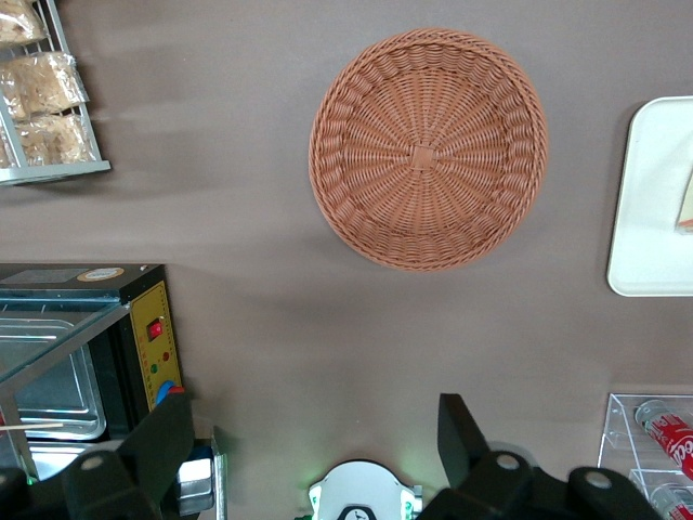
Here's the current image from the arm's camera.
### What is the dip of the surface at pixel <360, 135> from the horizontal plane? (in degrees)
3°

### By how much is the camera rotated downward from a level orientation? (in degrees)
72°

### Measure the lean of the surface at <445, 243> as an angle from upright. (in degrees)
39°

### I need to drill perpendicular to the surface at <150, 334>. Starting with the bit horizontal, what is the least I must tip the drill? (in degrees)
1°

